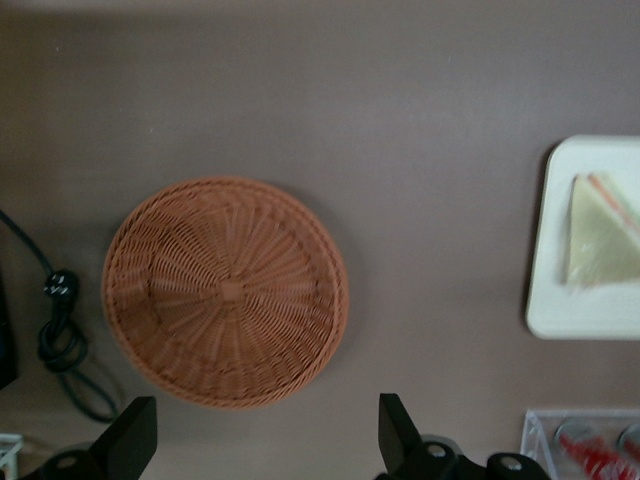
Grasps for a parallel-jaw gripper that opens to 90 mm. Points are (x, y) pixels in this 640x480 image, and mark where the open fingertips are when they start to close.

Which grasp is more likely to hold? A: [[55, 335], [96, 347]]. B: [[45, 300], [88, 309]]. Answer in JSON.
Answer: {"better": "B", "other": "finger_hits_object"}

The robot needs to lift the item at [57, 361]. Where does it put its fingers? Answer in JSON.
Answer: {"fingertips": [[39, 317], [82, 318]]}

